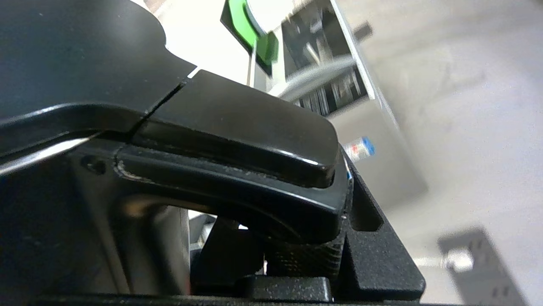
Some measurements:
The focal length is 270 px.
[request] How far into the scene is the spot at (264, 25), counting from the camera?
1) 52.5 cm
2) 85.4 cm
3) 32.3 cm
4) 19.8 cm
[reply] 2
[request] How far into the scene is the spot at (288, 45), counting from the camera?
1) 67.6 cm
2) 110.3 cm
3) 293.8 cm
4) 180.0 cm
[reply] 1
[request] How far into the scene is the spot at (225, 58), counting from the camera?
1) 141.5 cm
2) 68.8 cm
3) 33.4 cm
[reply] 2
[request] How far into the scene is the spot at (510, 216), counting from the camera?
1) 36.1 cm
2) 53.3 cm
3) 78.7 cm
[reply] 2
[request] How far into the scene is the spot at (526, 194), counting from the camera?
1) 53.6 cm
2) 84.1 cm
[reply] 1
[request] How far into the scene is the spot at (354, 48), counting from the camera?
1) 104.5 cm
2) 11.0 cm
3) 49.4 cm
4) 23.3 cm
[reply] 3
